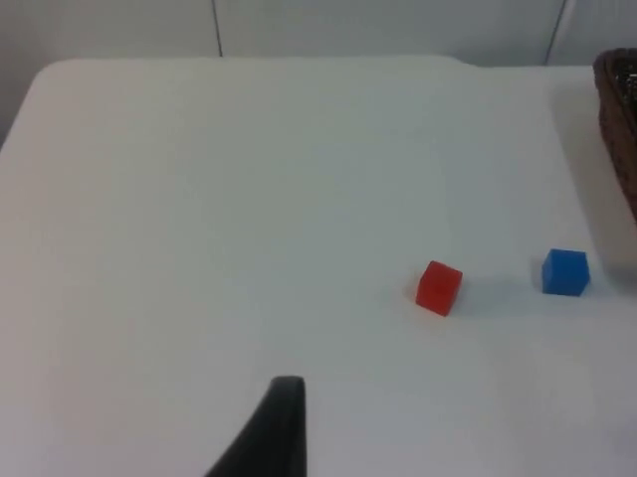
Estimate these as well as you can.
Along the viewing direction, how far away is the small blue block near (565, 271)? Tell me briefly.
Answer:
The small blue block near (565, 271) lies at roughly 502 millimeters from the camera.
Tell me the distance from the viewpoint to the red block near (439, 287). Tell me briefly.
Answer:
The red block near (439, 287) appears at a camera distance of 490 millimeters.
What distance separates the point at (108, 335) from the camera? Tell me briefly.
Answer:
The point at (108, 335) lies at roughly 494 millimeters from the camera.
